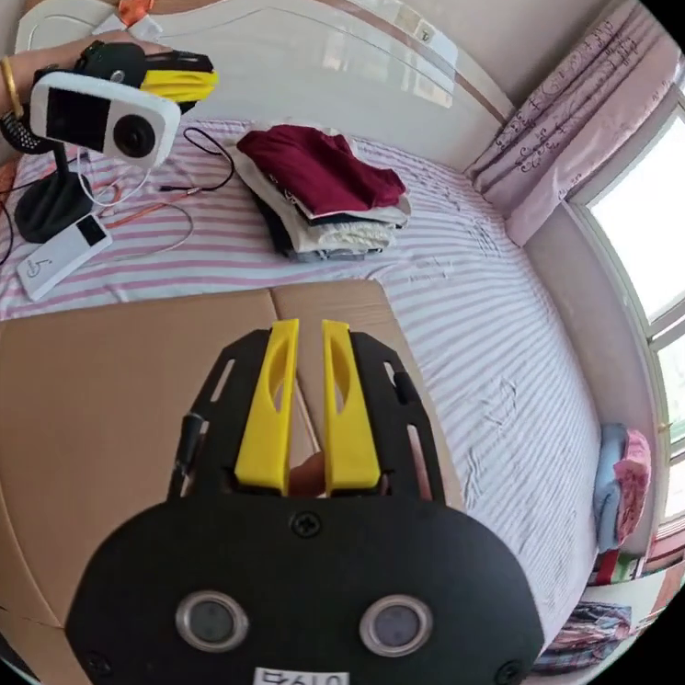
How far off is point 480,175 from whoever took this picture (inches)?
approx. 51.9 in
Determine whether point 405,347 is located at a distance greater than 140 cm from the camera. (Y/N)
N
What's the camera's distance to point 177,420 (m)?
approx. 0.312 m
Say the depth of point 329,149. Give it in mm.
approx. 485 mm
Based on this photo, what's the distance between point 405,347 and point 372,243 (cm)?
approx. 24.1 cm
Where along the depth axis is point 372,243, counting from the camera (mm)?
approx. 523 mm
